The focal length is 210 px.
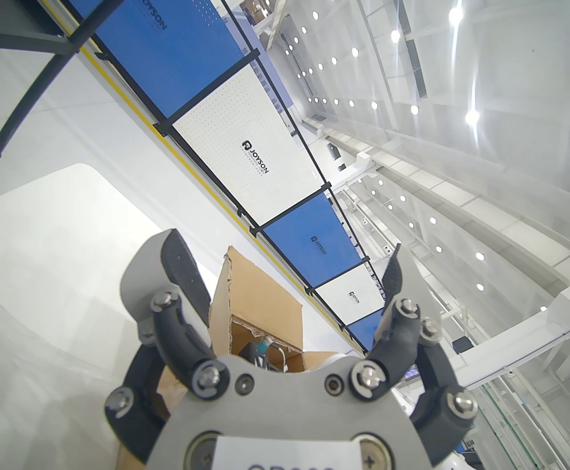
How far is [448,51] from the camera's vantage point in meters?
3.812

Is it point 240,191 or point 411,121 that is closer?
point 240,191

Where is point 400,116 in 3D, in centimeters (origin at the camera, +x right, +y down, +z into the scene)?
(317.1, -344.2, 601.7)

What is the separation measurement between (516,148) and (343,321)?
4735 millimetres

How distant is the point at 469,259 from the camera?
19.035 feet

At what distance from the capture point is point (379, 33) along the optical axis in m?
4.815

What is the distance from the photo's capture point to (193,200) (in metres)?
1.932

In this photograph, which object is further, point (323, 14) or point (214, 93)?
point (323, 14)

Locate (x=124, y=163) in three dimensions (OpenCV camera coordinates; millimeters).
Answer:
(-1127, -488, 1390)

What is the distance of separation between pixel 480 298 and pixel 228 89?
8.294 meters

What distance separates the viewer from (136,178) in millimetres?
1422

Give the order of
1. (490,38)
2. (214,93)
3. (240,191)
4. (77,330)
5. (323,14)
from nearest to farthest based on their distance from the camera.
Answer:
1. (77,330)
2. (214,93)
3. (240,191)
4. (490,38)
5. (323,14)

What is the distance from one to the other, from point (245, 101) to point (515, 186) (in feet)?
18.358

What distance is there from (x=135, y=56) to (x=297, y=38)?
22.685 ft

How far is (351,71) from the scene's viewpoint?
6396mm

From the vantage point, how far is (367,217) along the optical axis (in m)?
7.038

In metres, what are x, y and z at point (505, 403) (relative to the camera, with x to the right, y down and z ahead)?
(6.124, 4.798, 5.257)

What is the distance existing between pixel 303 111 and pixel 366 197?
3872 millimetres

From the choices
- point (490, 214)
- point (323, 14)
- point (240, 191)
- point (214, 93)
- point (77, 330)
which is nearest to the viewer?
point (77, 330)

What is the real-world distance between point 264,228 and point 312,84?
694.7 cm

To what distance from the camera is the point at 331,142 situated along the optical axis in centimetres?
727.0

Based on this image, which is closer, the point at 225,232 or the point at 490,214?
the point at 225,232

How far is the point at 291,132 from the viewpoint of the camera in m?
2.229
